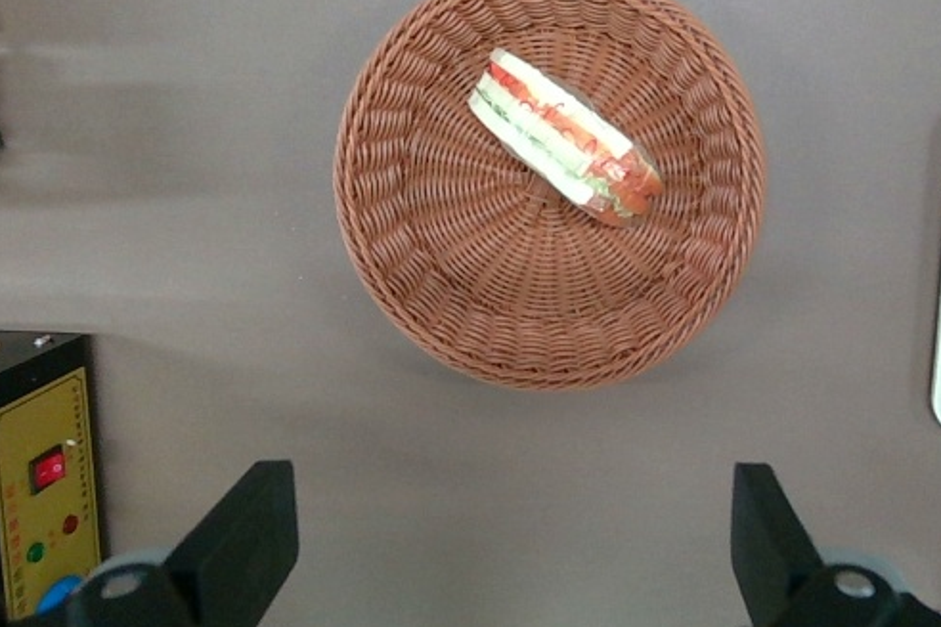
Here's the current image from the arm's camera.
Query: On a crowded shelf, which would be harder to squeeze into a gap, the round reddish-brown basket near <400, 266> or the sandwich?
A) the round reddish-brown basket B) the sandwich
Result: A) the round reddish-brown basket
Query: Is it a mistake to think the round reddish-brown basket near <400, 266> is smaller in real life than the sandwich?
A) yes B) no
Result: A) yes
